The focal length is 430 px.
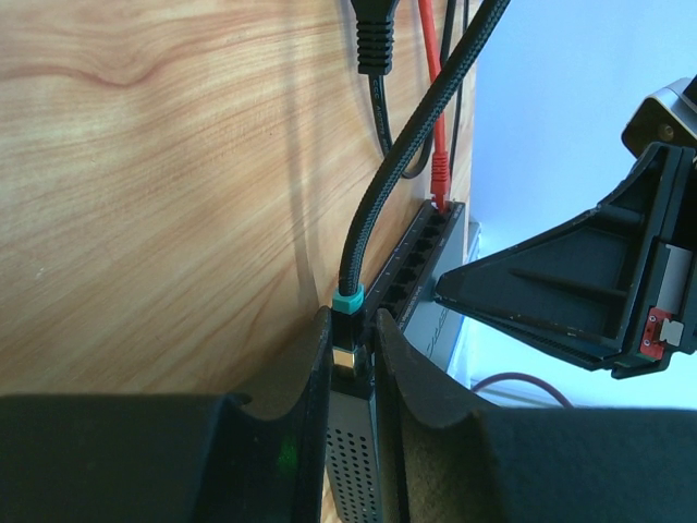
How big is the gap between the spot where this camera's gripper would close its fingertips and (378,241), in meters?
0.062

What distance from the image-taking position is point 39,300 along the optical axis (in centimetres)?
6.6

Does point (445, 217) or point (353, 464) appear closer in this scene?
point (353, 464)

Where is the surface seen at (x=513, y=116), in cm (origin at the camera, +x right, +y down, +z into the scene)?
(16.1, -15.2, 43.2)

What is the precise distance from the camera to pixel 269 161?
0.115 meters

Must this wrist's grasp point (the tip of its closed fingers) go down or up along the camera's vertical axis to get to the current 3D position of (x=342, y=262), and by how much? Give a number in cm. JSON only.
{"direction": "up", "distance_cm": 2.1}

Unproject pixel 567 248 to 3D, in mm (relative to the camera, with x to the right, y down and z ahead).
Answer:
(98, -7, 196)

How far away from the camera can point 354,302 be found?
0.456 feet

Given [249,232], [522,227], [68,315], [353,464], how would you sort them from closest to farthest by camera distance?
[68,315] < [249,232] < [353,464] < [522,227]

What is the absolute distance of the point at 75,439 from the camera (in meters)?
0.031

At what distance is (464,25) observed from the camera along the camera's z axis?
0.296 metres

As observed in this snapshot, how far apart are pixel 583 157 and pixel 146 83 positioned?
0.451 metres

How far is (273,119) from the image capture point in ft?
0.374

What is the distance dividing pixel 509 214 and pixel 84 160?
48.6cm

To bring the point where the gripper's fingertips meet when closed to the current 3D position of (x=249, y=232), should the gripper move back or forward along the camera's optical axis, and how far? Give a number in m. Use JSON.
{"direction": "back", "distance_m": 0.037}

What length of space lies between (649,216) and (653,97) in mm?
85

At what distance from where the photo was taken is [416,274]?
0.201 meters

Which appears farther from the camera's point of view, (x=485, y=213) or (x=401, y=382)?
(x=485, y=213)

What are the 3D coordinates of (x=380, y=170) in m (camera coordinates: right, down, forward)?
(0.007, -0.027, 0.123)

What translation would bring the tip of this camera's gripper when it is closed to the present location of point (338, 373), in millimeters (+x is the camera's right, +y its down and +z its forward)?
(-5, 18, 2)

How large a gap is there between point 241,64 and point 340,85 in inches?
2.07

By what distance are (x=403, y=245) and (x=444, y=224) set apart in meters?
0.031

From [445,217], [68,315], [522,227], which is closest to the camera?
[68,315]

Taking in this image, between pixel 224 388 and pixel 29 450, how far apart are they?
83mm

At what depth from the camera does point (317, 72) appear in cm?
13.1

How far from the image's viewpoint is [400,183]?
0.220 meters

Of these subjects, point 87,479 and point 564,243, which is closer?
point 87,479
